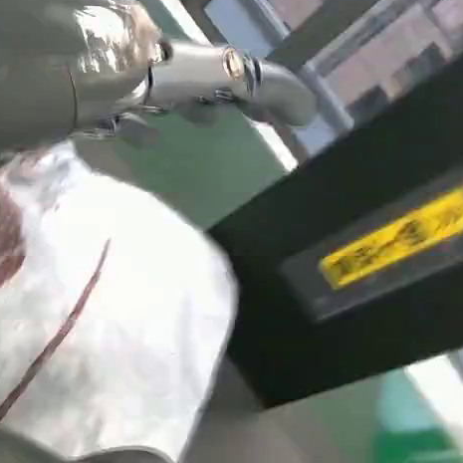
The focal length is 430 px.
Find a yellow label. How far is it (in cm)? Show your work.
Position in the image: (450, 214)
Edges: (393, 222), (410, 255)
Apparent span = sqrt((410 - 393)^2 + (255 - 222)^2) = 37 px
Real span: about 2.0 cm
Distance from the camera = focal length * real span / apparent span = 430 * 2.0 / 37 = 23.2 cm
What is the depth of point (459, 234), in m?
0.22
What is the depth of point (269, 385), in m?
0.31
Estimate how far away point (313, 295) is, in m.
0.27
